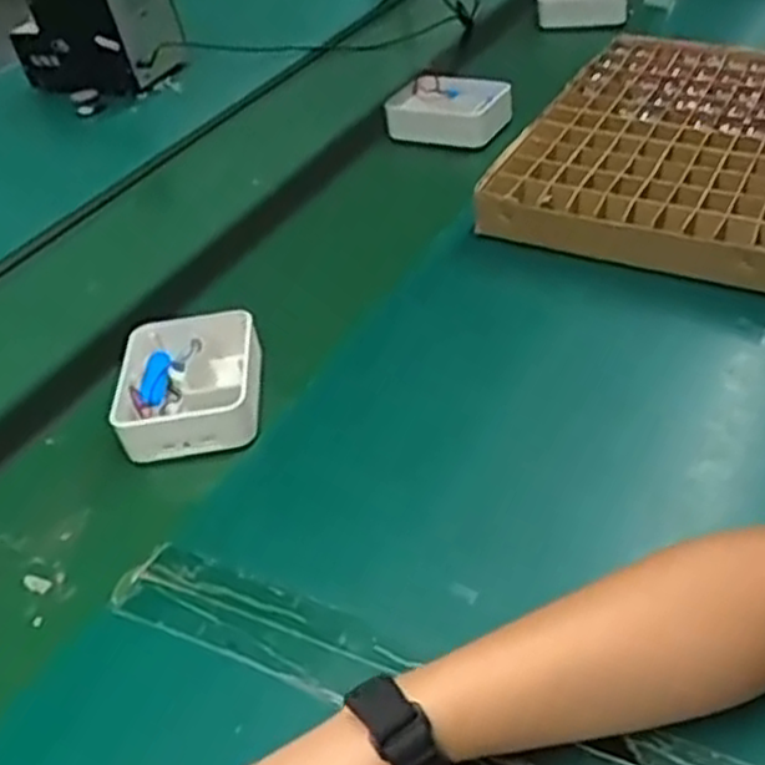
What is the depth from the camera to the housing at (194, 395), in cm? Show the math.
Opposite edges: (187, 316), (186, 457)
Physical size parallel to the image plane ≈ 11.1 cm
Size in the image = √((187 − 186)² + (457 − 316)²) = 141 px
Focal length ≈ 910 px
Distance = focal length × physical size / size in the image = 910 × 11.1 / 141 = 71.6 cm
